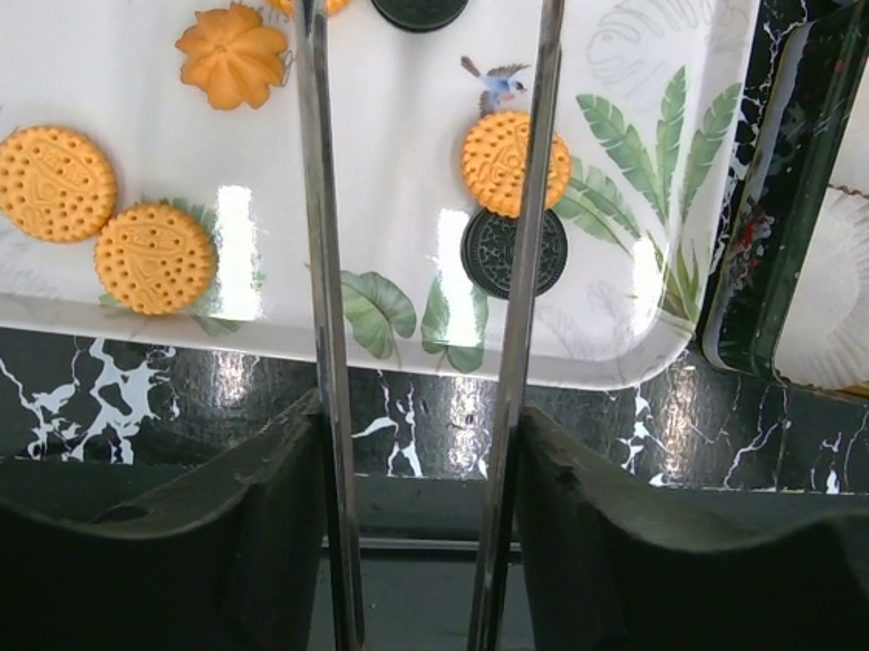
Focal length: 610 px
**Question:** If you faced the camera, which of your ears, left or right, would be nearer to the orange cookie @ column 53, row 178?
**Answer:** right

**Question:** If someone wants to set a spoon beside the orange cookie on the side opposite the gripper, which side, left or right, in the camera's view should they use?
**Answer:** left

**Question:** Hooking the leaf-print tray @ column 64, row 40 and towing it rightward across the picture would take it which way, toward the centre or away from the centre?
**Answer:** toward the centre

